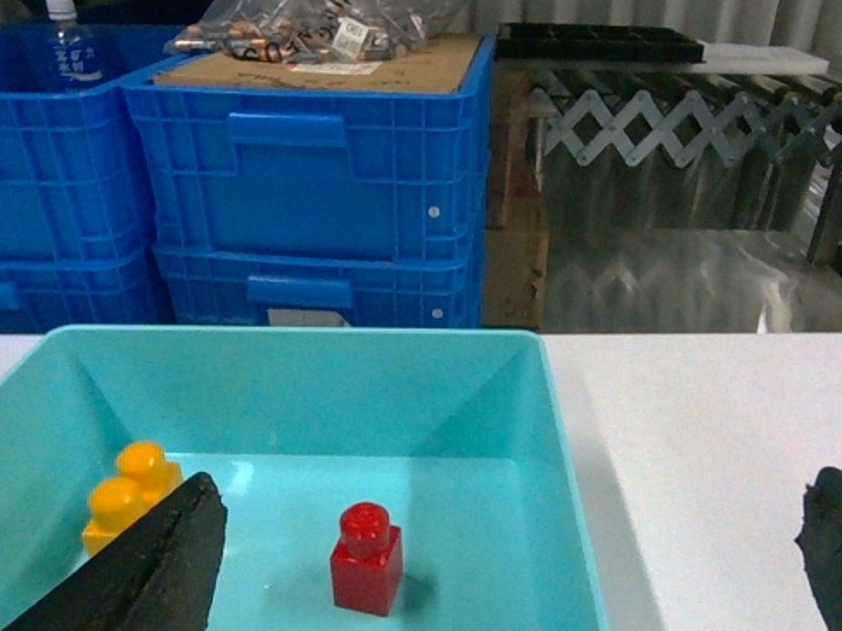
If the robot grabbed the red block at (367, 559) when it meant to grab the yellow-orange two-stud brick at (133, 486), did it err to the right or left?
right
From the camera's viewpoint, on which side of the red block at (367, 559) is the yellow-orange two-stud brick at (133, 486) located: right or left?
left
